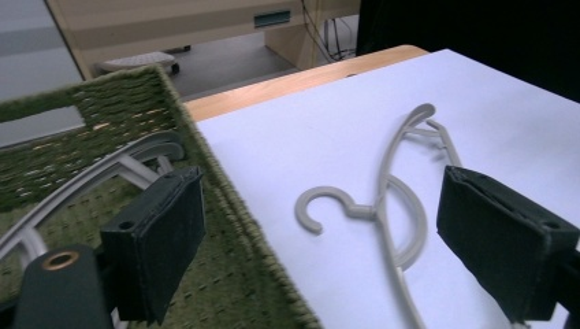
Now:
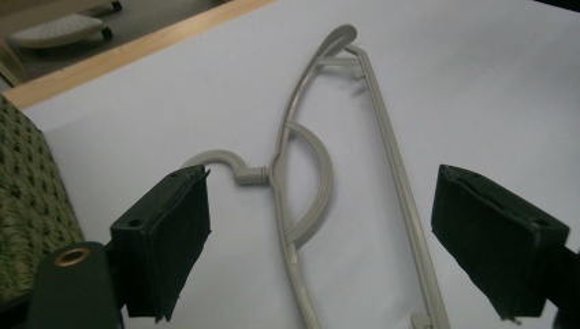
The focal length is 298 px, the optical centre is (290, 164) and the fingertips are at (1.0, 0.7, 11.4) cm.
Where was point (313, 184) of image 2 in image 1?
[409, 224]
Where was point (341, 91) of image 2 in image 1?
[422, 155]
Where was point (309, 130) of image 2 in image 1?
[403, 182]
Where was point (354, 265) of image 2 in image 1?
[449, 292]
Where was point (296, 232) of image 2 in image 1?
[402, 259]
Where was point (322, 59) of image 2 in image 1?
[407, 128]
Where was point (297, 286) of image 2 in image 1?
[406, 299]
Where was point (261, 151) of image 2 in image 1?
[364, 193]
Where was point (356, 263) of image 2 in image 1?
[450, 291]
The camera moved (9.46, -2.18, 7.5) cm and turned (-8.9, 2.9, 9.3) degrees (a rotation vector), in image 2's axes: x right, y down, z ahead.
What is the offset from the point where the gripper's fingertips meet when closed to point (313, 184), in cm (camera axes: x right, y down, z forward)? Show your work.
In image 1: (409, 224)
Lens distortion: small
Corrected for the turn = (409, 224) rotated by (8.9, -2.9, -9.3) degrees = (395, 158)
Shift in x = 395 - 313 = 82 px
Pixels from centre = 395 - 290 = 105 px
Depth = (focal length × move right - pixels from centre × move ahead) / shift = (298 × 9.46 - 105 × 7.5) / 82 = (2819.08 - 787.5) / 82 = 2031.58 / 82 = 24.8 cm
Right of the camera = (x - centre x) × depth / focal length = (313 - 290) × 24.8 / 298 = 1.9 cm
Down from the camera = (y - centre y) × depth / focal length = (184 - 164) × 24.8 / 298 = 1.7 cm
Offset = (right, down, depth) - fingertips = (1.9, 1.7, 24.8) - (1.0, 0.7, 11.4) = (0.9, 1.0, 13.4) cm
Between the fingers? no
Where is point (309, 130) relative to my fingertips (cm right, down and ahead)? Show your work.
In image 1: (403, 182)
Lens distortion: small
Corrected for the turn = (403, 182) rotated by (8.9, -2.9, -9.3) degrees = (385, 119)
Shift in x = 385 - 309 = 76 px
Pixels from centre = 385 - 290 = 95 px
Depth = (focal length × move right - pixels from centre × move ahead) / shift = (298 × 9.46 - 95 × 7.5) / 76 = (2819.08 - 712.5) / 76 = 2106.58 / 76 = 27.7 cm
Right of the camera = (x - centre x) × depth / focal length = (309 - 290) × 27.7 / 298 = 1.8 cm
Down from the camera = (y - centre y) × depth / focal length = (130 - 164) × 27.7 / 298 = -3.2 cm
Offset = (right, down, depth) - fingertips = (1.8, -3.2, 27.7) - (1.0, 0.7, 11.4) = (0.8, -3.9, 16.3) cm
Between the fingers? no
